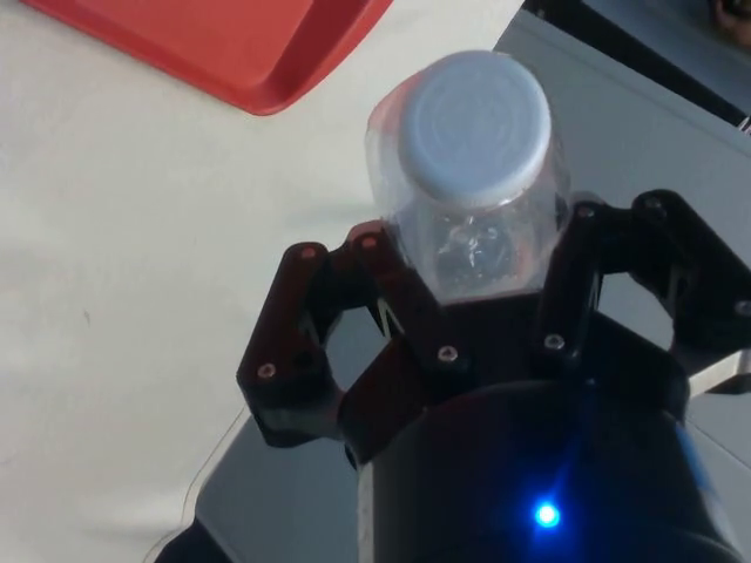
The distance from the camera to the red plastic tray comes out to 460 millimeters.
